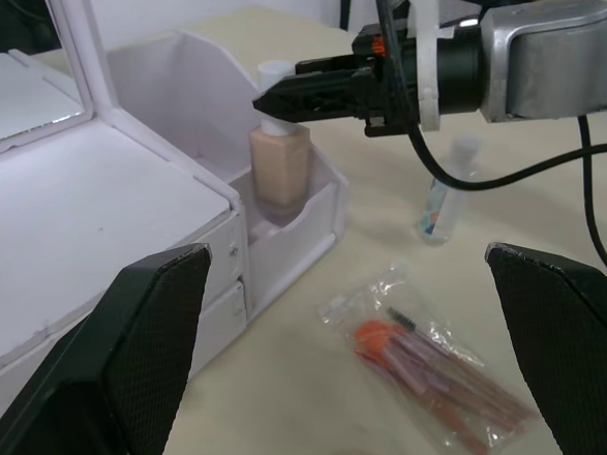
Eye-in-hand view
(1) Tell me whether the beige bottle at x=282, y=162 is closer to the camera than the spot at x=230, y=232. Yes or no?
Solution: No
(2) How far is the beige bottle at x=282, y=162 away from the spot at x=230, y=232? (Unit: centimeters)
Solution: ~8.9 centimeters
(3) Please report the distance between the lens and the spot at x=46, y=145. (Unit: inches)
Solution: Roughly 9.7 inches from the viewpoint.
